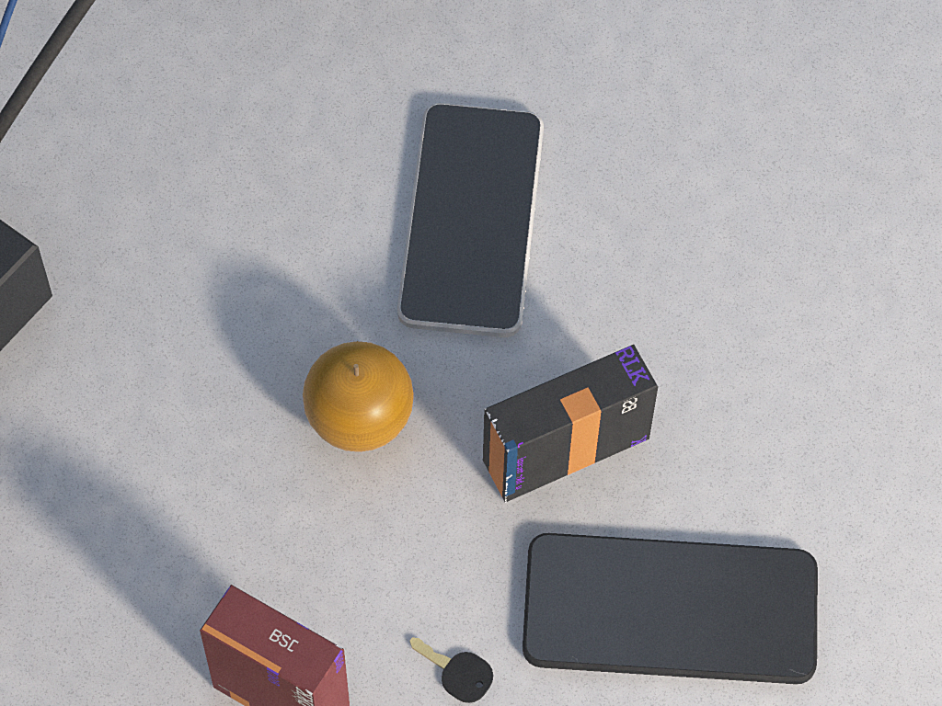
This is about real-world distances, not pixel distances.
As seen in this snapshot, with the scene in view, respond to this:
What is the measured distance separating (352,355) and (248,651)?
18.9 centimetres

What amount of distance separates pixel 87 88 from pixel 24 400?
203 millimetres

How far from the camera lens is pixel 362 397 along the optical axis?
1.400m

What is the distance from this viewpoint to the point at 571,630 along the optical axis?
4.562 feet

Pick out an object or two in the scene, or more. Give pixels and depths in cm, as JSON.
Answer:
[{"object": "phone", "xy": [671, 609], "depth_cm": 139.6}, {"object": "key", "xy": [459, 672], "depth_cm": 138.5}]

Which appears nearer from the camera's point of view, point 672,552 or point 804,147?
point 672,552

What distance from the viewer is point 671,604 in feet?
4.584

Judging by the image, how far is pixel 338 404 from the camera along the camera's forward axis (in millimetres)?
1401

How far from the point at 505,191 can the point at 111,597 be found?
12.74 inches

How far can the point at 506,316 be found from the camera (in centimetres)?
147.3

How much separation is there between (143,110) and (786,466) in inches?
16.85

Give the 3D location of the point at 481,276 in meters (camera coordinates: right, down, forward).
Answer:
(0.006, -0.043, 1.484)

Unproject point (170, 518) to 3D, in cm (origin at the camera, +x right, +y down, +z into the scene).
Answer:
(-16.2, 9.0, 142.5)

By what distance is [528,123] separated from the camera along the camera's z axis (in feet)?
5.015

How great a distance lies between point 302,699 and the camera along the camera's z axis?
1.306m

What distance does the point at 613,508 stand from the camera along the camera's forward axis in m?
1.430
